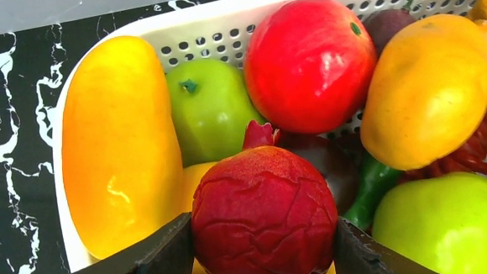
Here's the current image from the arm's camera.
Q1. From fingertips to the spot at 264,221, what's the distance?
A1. About 1.3 inches

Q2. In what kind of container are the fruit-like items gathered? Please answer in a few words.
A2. A white perforated basket

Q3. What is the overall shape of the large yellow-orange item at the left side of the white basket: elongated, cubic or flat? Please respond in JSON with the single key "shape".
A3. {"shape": "elongated"}

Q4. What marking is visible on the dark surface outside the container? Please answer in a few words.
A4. White marble-like veins

